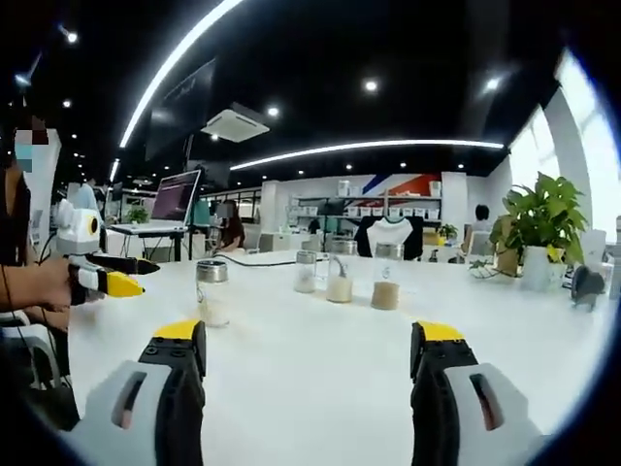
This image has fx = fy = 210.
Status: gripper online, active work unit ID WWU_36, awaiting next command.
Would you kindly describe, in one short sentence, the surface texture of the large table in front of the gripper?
The tabletop looks smooth and plain.
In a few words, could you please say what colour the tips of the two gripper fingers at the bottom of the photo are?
Bright yellow
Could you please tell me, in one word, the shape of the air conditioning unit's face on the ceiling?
Square
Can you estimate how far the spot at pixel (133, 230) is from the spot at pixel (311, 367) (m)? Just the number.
0.669
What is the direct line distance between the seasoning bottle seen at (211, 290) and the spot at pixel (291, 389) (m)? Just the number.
0.159
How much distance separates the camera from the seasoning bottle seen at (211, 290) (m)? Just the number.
0.236
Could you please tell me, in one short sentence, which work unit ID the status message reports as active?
The active work unit ID is WWU_36.
